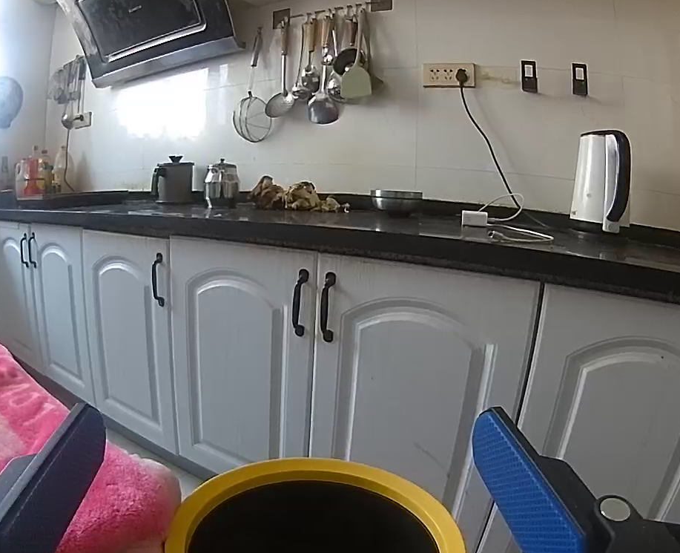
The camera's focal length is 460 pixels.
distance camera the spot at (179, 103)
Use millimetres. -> Roughly 1648 mm
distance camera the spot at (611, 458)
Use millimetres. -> Roughly 615 mm
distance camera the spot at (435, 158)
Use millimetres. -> Roughly 1240 mm
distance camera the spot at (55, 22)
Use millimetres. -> Roughly 2038 mm
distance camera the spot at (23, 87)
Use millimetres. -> Roughly 1952 mm
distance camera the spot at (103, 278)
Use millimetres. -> Roughly 1141 mm
